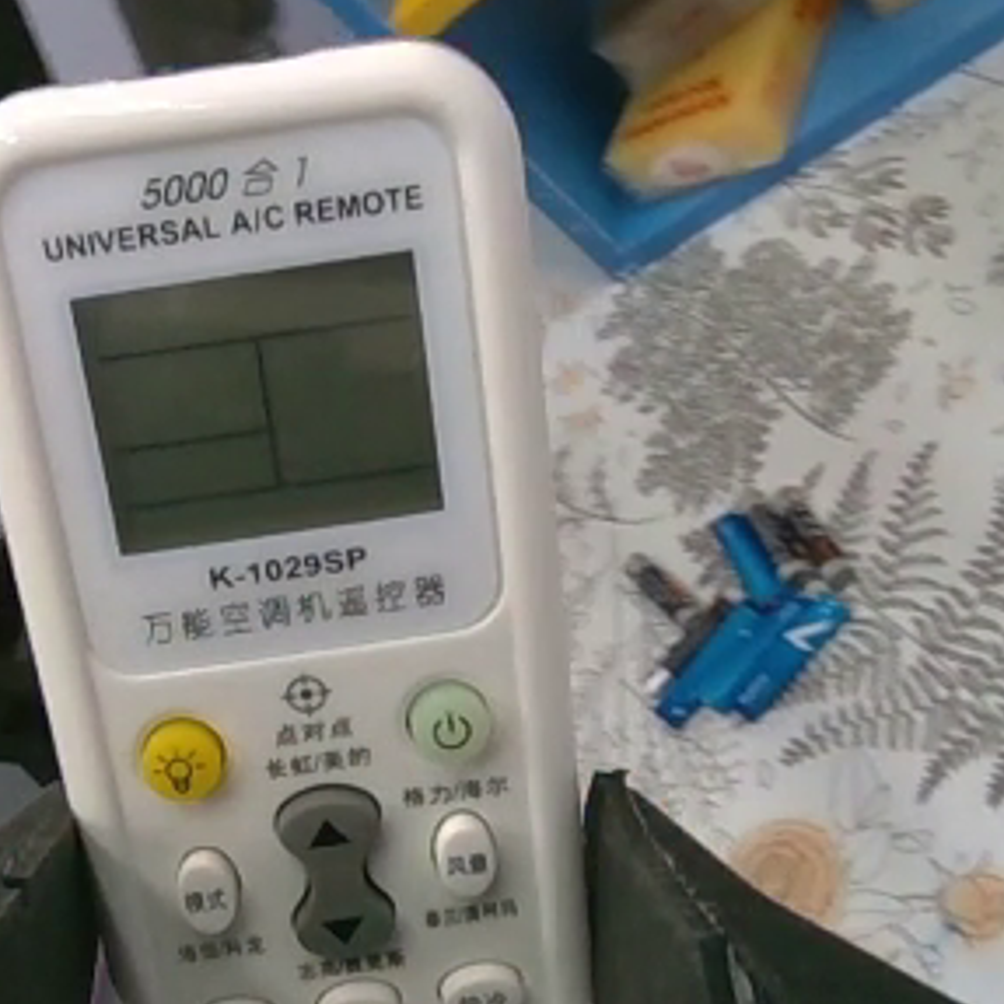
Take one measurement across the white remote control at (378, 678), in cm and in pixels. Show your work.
Physical span ~ 4.7 cm
Endpoints: (54, 723), (564, 653)
Span in pixels = sqrt((564 - 54)**2 + (723 - 653)**2) = 515 px
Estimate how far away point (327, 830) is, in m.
0.126
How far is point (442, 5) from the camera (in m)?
0.467
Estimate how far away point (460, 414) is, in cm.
11.7
